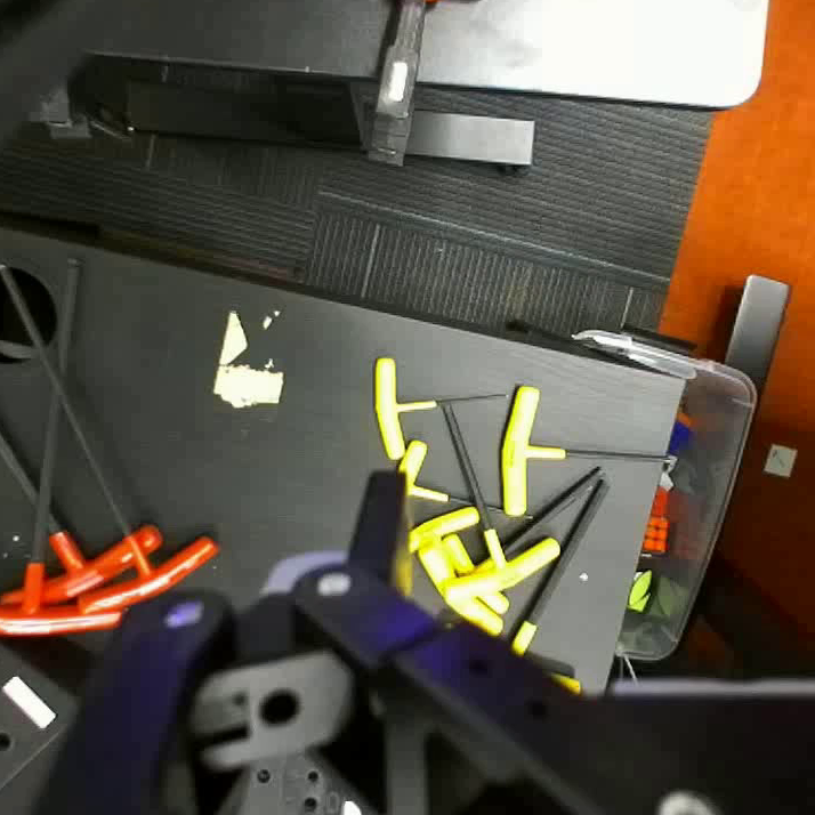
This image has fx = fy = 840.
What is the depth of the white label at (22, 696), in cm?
62.6
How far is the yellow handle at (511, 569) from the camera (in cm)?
69.7
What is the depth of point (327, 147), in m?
1.351
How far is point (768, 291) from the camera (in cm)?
142.2
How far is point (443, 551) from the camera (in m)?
0.670
